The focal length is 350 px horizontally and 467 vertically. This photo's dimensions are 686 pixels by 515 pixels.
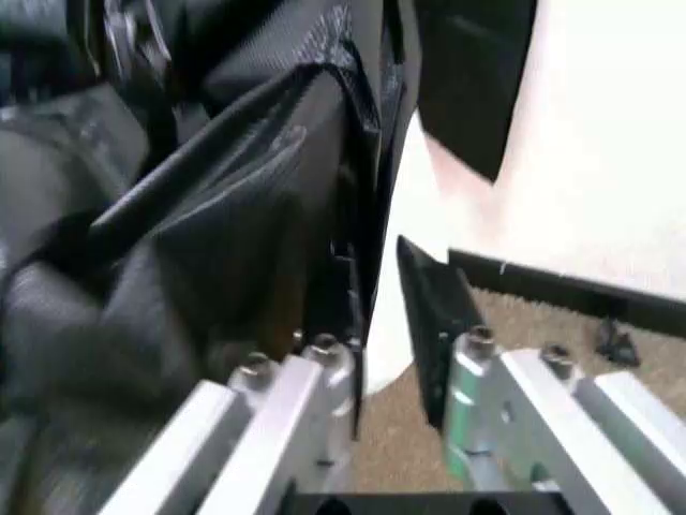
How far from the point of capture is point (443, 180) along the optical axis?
489mm

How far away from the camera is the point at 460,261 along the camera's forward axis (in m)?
0.561
